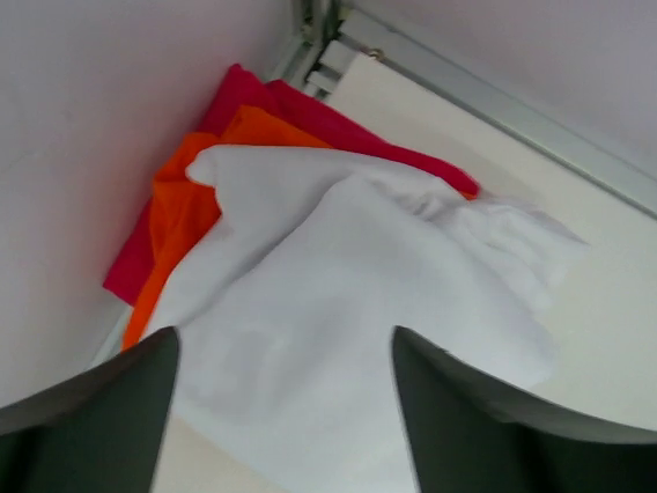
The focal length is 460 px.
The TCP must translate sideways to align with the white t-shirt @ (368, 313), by 4.4 cm right.
